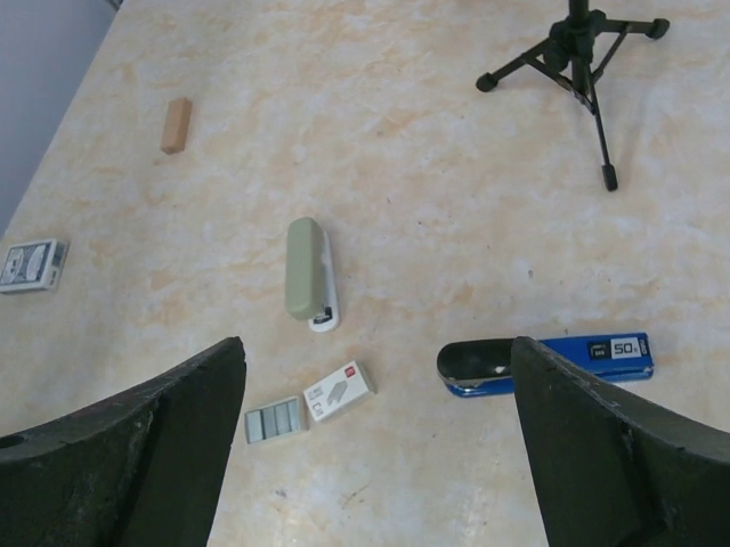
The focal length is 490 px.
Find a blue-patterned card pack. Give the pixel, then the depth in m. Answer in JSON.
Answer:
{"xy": [30, 266], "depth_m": 0.641}

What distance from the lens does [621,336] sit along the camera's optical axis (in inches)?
12.87

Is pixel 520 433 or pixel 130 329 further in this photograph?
pixel 130 329

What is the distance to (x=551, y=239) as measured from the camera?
40.8cm

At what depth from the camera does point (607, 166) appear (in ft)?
1.284

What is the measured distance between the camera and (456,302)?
16.62 inches

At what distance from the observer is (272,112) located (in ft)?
1.960

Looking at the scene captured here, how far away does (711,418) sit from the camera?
320mm

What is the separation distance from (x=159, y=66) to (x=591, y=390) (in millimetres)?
786

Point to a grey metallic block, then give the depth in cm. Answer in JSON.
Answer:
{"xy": [275, 421], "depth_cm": 44.3}

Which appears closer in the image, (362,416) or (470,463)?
(470,463)

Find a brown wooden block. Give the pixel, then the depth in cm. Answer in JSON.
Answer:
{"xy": [177, 124], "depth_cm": 63.6}

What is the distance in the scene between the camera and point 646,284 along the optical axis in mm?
366

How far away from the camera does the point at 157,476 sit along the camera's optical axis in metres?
0.092

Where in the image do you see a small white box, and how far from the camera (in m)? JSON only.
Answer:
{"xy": [338, 391], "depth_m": 0.418}

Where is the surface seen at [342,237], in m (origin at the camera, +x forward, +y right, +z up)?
(0.493, -0.021, 0.036)

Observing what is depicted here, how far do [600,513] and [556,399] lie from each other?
0.027 metres

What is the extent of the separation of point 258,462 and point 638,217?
1.264 ft

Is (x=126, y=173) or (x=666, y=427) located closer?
(x=666, y=427)

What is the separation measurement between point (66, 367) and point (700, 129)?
0.686m

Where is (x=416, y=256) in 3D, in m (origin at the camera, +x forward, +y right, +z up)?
(0.452, 0.048, 0.015)
